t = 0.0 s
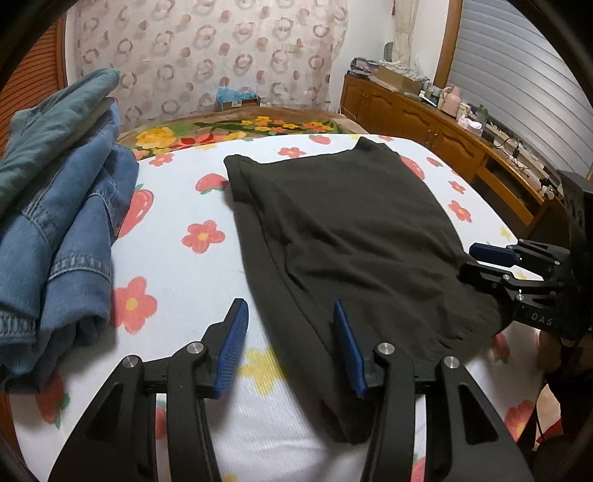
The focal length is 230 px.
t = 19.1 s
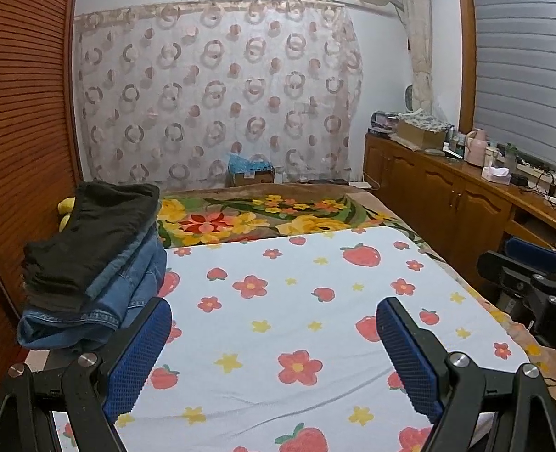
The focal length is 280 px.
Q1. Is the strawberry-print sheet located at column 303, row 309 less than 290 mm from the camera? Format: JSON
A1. {"answer": false}

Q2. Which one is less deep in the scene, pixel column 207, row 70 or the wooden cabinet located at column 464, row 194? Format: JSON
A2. {"answer": "wooden cabinet located at column 464, row 194"}

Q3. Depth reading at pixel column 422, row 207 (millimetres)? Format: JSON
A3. {"answer_mm": 1670}

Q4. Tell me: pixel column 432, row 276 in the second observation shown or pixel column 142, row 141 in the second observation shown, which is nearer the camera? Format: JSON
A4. {"answer": "pixel column 432, row 276 in the second observation shown"}

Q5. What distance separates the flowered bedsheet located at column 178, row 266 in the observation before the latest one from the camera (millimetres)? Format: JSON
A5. {"answer_mm": 150}

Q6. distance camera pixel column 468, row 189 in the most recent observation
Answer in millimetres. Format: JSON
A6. {"answer_mm": 1280}

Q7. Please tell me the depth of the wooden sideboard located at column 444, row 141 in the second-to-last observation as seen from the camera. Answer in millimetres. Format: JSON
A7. {"answer_mm": 1033}

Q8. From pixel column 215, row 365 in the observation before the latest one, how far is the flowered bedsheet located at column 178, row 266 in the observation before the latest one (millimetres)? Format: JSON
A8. {"answer_mm": 100}

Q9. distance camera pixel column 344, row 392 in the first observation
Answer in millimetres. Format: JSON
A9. {"answer_mm": 95}

